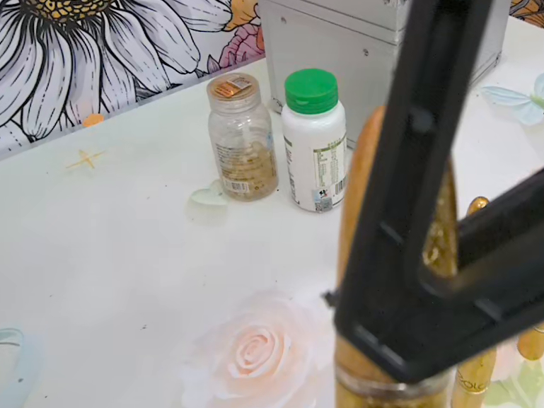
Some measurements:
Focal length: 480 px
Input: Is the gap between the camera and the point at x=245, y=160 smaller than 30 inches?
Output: Yes
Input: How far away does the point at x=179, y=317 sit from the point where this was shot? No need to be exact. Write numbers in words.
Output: Fifteen inches
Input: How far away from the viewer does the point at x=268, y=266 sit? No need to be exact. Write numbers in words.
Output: Fifteen inches
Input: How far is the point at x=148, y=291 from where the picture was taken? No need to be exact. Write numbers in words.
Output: Fifteen inches
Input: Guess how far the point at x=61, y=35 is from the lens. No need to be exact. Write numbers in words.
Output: Twenty-one inches
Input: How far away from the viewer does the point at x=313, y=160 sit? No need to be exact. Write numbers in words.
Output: Fifteen inches
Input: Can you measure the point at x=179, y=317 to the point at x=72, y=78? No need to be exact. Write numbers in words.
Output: Twelve inches
